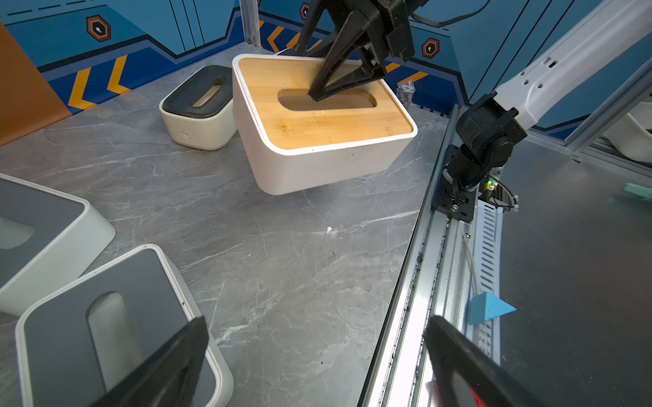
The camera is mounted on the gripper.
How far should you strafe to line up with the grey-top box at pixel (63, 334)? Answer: For the grey-top box at pixel (63, 334): 9.1 inches left.
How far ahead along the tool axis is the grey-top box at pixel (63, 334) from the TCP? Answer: 2.8 inches or so.
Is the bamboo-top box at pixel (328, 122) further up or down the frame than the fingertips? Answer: The bamboo-top box at pixel (328, 122) is further up in the frame.
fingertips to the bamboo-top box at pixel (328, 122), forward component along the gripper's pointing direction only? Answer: 6.0 inches ahead.
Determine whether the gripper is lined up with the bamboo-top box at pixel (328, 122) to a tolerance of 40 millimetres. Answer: no
